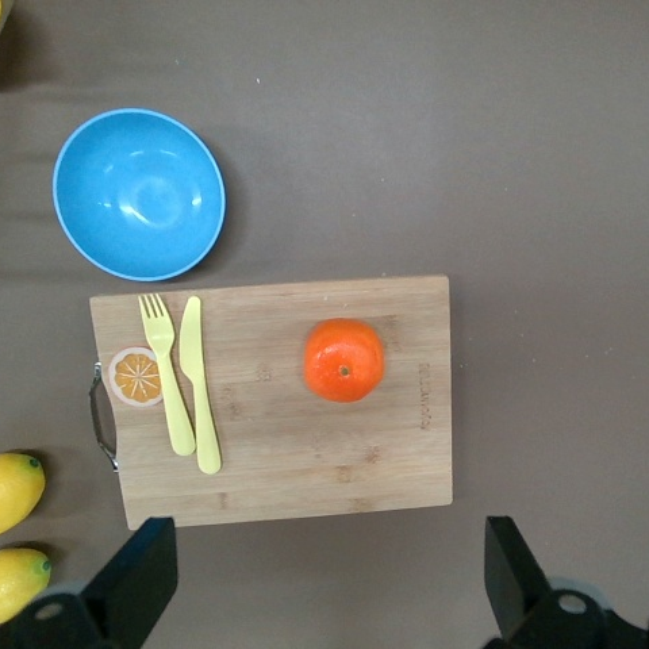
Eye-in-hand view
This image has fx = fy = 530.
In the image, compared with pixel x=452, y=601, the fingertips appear higher.
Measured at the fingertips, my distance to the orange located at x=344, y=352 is 27.9 cm.
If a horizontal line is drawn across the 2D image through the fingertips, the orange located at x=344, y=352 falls above it.
